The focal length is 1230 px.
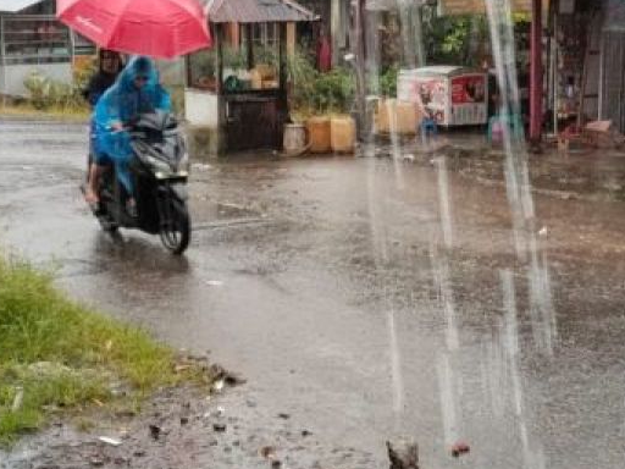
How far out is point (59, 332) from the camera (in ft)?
21.2

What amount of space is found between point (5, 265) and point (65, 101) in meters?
18.7

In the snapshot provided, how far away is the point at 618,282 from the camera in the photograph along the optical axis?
8.81 m

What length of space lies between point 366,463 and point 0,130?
16.9 meters

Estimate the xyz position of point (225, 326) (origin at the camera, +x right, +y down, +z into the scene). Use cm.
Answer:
(-54, 57, 764)

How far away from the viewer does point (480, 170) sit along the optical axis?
14823mm

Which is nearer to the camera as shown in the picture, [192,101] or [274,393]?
[274,393]

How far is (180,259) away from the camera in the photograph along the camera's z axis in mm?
9755

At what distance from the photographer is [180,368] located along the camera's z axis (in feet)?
21.2

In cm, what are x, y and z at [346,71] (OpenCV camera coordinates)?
(65, -314, 2366)

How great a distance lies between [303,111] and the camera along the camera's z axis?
20905 mm

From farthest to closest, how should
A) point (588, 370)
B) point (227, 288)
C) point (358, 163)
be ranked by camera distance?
point (358, 163)
point (227, 288)
point (588, 370)

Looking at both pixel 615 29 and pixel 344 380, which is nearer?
pixel 344 380

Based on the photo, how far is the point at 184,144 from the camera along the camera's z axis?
32.4 feet

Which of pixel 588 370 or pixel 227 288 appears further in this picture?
pixel 227 288

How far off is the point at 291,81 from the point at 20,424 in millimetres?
16488

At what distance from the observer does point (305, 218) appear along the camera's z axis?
38.6ft

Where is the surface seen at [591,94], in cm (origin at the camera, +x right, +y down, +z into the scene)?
(395, -198, 1731)

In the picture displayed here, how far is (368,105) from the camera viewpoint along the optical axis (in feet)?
65.3

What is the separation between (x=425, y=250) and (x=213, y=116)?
303 inches

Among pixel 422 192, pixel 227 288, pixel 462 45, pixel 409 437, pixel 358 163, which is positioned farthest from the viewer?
pixel 462 45

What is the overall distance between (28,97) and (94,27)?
16.7 m

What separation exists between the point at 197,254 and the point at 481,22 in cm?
1235
